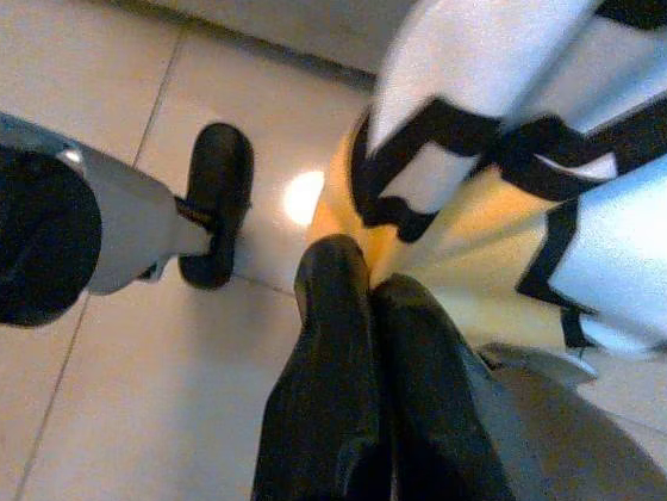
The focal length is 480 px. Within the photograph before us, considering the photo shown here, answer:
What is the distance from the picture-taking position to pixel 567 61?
0.071 m

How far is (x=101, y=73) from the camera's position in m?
0.579

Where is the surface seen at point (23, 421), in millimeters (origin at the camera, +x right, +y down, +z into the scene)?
(-379, 209, 592)

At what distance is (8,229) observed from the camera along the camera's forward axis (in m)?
0.210

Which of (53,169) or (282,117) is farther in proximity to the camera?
(282,117)

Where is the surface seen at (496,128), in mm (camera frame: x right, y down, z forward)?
(24, -18, 70)

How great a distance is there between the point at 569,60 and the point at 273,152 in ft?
1.780

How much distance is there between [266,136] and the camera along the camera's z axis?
0.594m

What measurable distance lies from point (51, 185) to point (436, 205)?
213 mm

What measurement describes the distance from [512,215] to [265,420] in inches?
2.24

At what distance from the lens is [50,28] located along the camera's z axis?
0.584m

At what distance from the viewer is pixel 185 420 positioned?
0.573 meters

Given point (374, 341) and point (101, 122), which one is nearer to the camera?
point (374, 341)

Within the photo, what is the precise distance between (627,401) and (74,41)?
0.766 metres

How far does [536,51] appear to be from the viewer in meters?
0.064

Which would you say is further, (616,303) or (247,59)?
(247,59)

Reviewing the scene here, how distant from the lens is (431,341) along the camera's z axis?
0.226 feet

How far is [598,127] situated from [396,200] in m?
0.033

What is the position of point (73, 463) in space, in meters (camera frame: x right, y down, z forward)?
(-0.314, 0.256, 0.585)

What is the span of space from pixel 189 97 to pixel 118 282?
354 mm

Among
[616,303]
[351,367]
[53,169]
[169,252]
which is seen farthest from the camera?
[169,252]

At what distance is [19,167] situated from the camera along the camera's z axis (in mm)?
216

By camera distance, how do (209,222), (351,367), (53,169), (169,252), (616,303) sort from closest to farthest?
(351,367)
(616,303)
(53,169)
(169,252)
(209,222)
